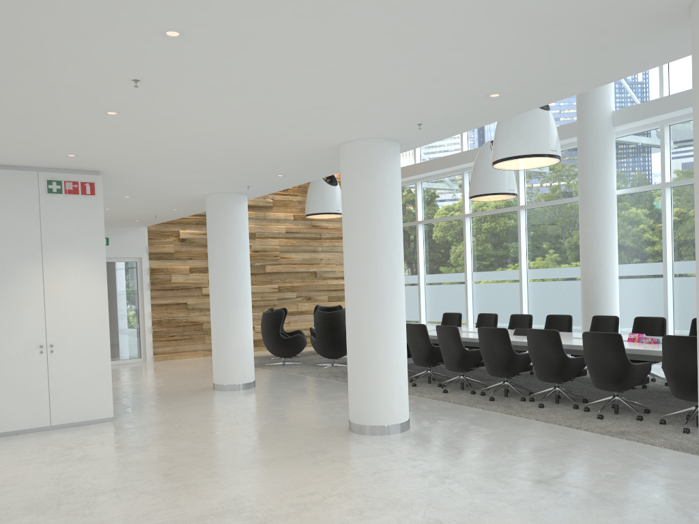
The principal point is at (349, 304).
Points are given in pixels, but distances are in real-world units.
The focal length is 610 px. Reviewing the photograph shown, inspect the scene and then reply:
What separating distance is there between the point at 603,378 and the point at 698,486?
229 cm

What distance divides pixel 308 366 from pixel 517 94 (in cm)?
798

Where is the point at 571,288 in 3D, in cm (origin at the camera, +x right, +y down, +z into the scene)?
(458, -32, 1251)

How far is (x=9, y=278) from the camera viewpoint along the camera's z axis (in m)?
6.92

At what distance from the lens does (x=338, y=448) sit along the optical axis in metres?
5.89

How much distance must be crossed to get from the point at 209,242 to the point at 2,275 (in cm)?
324

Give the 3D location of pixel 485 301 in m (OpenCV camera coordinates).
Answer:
(3.23, -0.06, 14.35)

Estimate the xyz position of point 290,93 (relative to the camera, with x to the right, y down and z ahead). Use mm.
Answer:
(-461, -1646, 4723)

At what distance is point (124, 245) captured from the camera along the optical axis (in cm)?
1355

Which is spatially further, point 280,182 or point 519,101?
point 280,182

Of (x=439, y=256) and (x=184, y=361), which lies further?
(x=439, y=256)

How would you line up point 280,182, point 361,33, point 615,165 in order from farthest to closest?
point 615,165 > point 280,182 > point 361,33

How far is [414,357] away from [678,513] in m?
5.49

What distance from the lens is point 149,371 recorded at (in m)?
12.2

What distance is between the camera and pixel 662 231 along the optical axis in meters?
10.7

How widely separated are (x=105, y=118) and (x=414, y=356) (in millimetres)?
5672

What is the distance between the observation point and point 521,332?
9.24 meters

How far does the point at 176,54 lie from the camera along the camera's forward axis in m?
3.88

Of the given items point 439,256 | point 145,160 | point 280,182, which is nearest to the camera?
point 145,160

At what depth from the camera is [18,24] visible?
337 centimetres

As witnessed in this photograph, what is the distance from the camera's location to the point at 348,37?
3.70 meters

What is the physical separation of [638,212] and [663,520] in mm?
8674

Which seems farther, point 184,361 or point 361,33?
point 184,361
